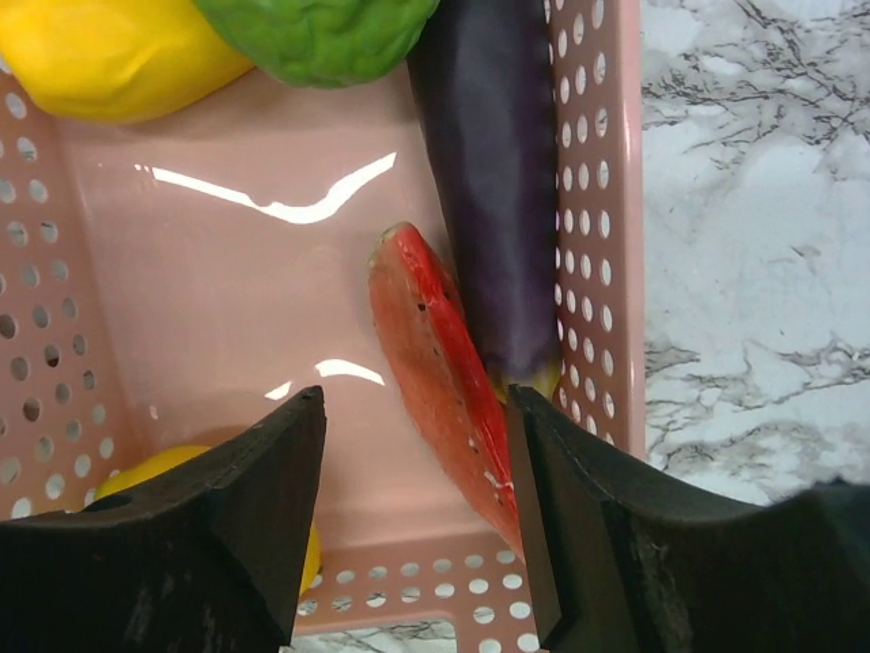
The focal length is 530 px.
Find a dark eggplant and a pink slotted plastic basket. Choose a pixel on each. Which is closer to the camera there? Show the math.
Dark eggplant: at (479, 61), depth ~ 17.1 cm
Pink slotted plastic basket: at (185, 250), depth ~ 22.3 cm
Comparison: 17.1 < 22.3
Closer to the camera: dark eggplant
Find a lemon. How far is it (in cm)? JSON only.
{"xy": [161, 459], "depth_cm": 20.8}
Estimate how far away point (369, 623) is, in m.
0.215
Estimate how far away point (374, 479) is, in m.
0.253
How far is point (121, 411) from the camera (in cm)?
23.0
